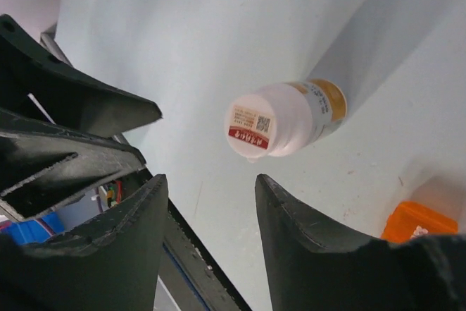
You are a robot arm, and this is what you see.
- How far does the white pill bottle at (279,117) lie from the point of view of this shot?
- It's 17.5 cm away.
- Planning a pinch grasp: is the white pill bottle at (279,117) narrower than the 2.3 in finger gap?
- Yes.
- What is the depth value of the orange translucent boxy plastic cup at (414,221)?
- Its depth is about 21.3 cm.
